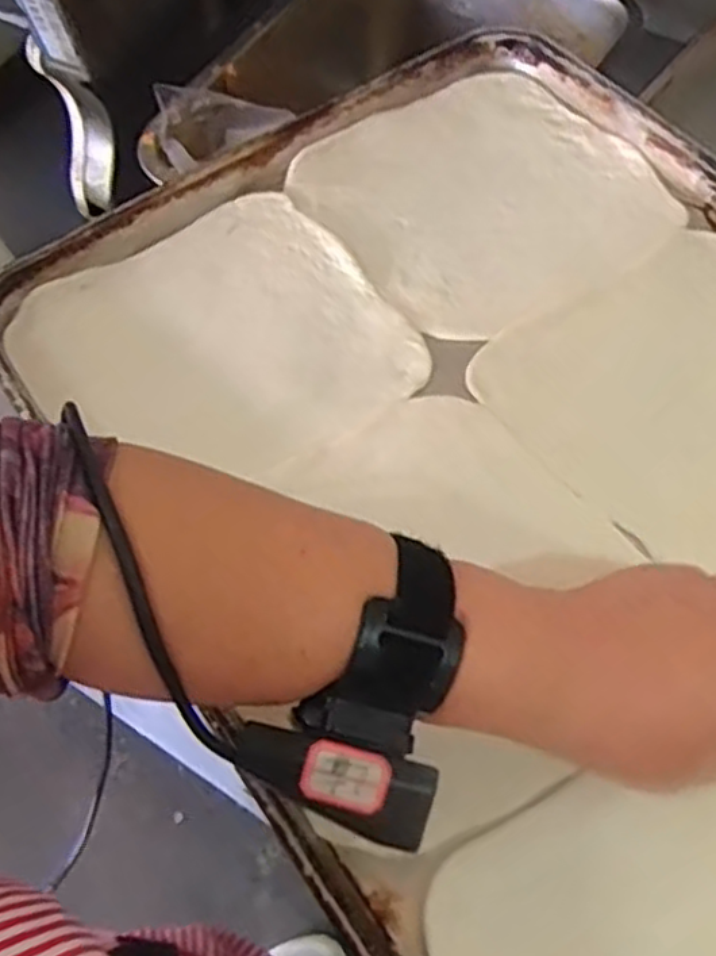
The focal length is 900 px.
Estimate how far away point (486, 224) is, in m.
0.54
